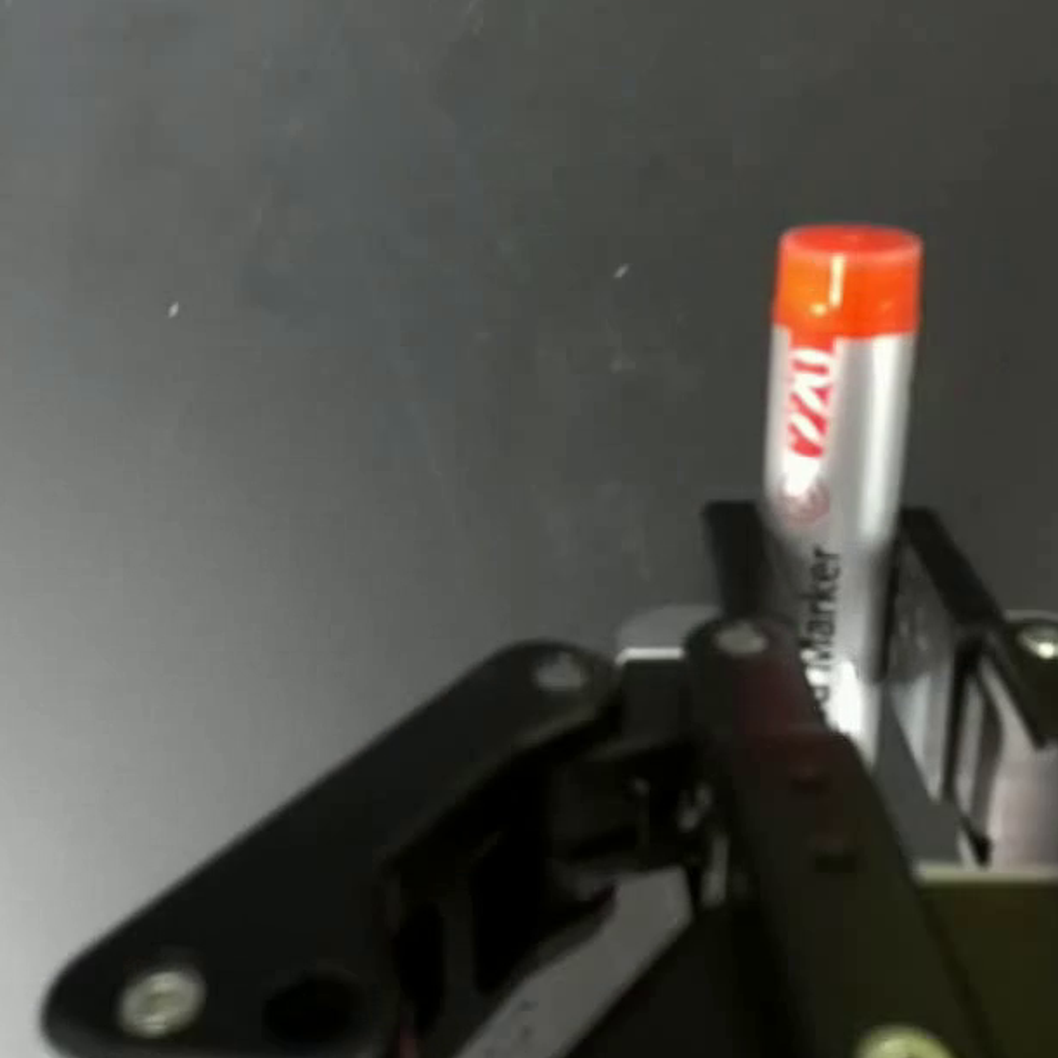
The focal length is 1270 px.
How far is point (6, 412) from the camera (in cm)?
25.2
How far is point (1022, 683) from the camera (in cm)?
12.0
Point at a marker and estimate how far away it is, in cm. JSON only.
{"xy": [844, 307], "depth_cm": 14.9}
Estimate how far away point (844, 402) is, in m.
0.151
